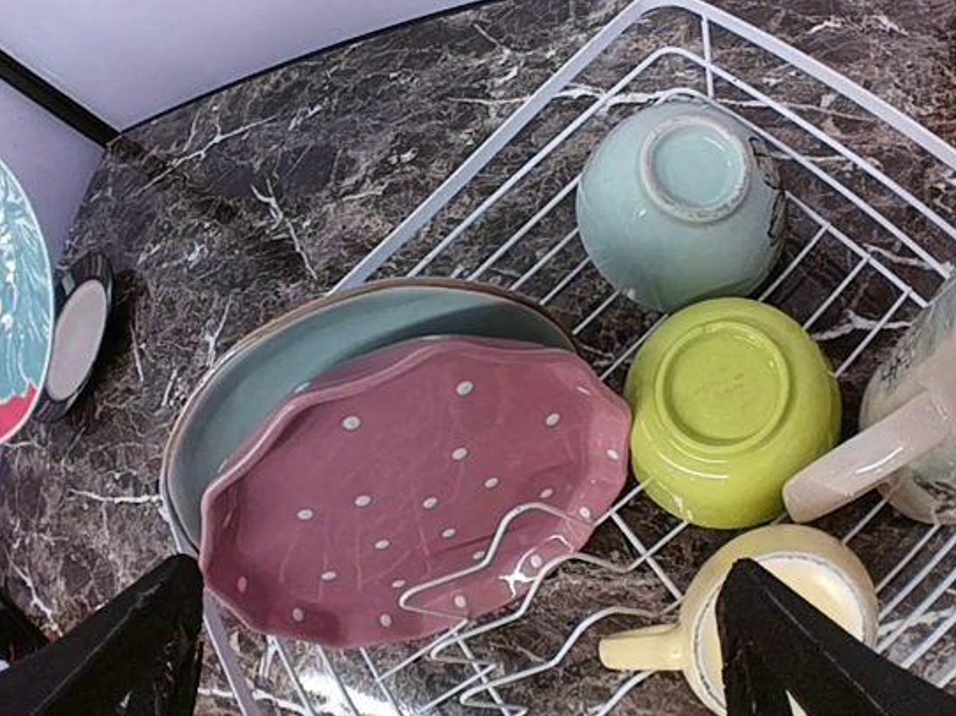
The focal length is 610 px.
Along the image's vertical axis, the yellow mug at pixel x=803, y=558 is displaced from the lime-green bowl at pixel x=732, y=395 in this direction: down.
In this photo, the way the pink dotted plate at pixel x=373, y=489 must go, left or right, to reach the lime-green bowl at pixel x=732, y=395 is right.
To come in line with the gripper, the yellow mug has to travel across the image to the left.
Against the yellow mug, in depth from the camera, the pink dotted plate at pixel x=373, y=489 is farther.
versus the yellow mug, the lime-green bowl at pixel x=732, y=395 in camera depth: farther
